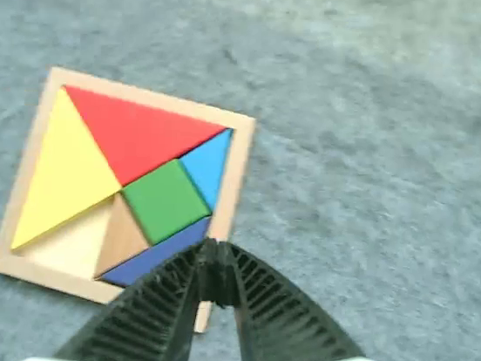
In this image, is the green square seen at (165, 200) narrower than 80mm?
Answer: yep
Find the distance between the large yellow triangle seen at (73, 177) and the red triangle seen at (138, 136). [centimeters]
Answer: 4.1cm
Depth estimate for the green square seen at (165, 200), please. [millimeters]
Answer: 210mm
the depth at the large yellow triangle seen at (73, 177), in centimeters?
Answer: 21.3cm
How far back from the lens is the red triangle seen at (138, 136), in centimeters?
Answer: 21.6cm
